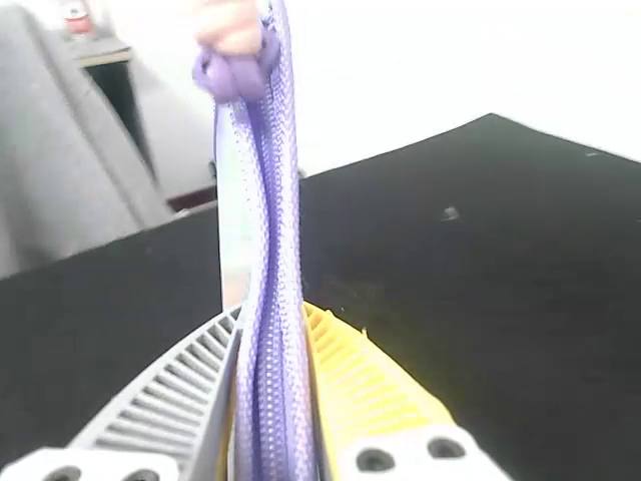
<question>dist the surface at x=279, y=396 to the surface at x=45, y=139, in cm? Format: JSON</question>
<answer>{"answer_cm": 55.7}</answer>
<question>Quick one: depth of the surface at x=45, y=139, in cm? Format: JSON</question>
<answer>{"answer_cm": 54.5}</answer>
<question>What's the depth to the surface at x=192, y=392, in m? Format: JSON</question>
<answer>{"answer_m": 0.094}</answer>
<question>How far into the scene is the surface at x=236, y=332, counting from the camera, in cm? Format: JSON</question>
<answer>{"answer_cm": 11.6}</answer>
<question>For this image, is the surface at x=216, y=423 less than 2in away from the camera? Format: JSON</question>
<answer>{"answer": false}</answer>
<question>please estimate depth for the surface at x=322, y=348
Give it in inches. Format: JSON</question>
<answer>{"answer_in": 4.4}</answer>
